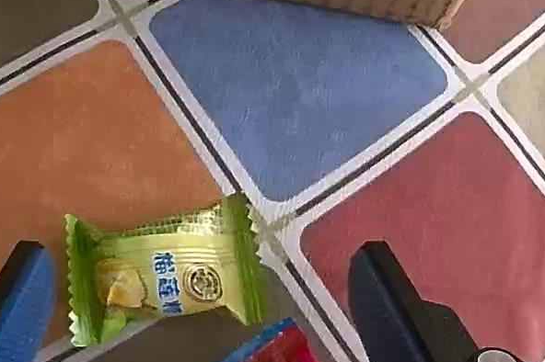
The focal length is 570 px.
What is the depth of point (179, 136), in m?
0.146
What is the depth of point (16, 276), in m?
0.100
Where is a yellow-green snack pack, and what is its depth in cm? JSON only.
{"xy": [191, 262], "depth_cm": 11.8}
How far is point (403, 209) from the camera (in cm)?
13.6
